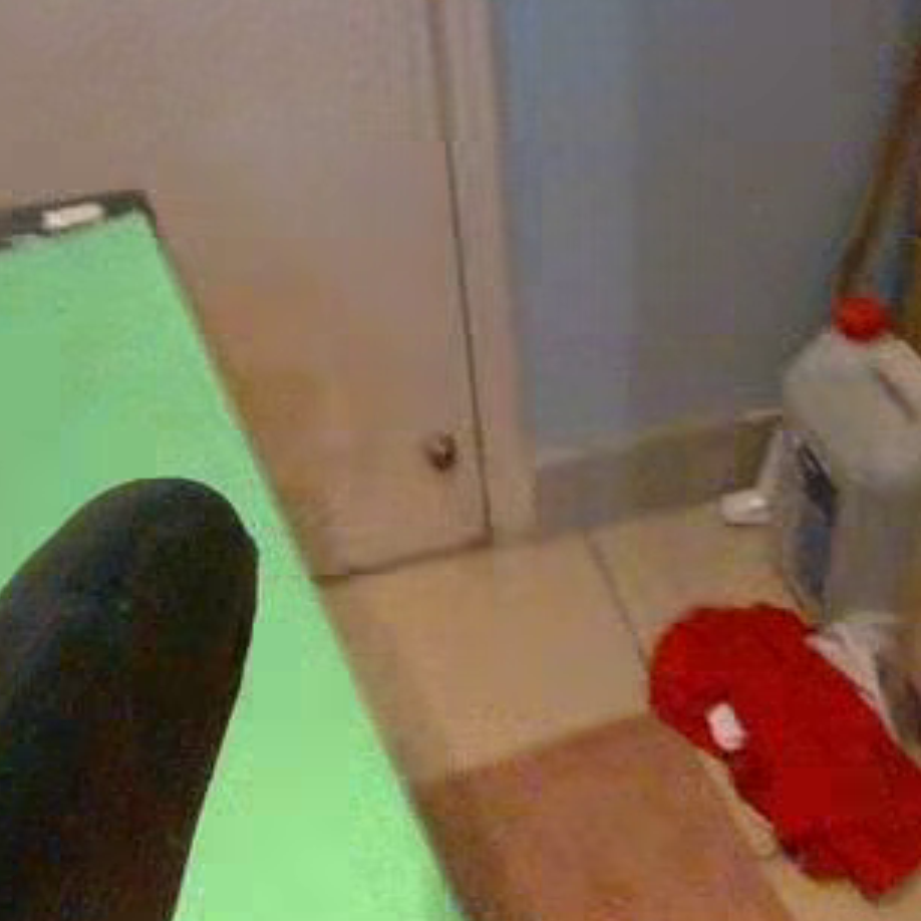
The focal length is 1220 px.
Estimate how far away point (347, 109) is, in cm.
88.2
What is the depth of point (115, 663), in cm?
7.4
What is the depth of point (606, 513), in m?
1.154
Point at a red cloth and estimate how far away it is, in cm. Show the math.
Location: (847, 802)
Opposite edges: (685, 619), (917, 867)
Span in the image = √((917 − 685)² + (867 − 619)²) = 340 px
Actual span ≈ 26.3 cm
Distance = focal length × actual span / span in the image = 1220 × 26.3 / 340 = 94.4 cm
